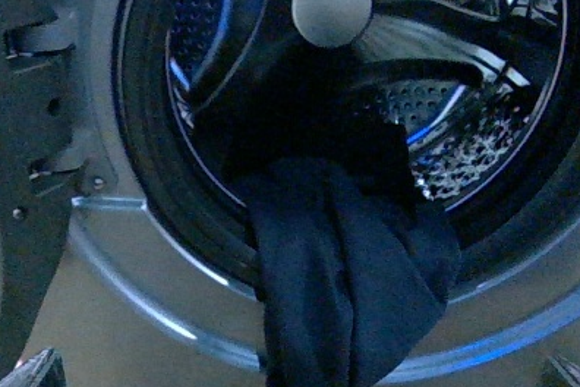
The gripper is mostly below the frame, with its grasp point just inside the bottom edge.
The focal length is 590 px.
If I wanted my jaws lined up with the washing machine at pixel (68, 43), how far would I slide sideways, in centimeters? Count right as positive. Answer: -11.8
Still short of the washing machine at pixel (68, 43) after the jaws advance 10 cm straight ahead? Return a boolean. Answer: true
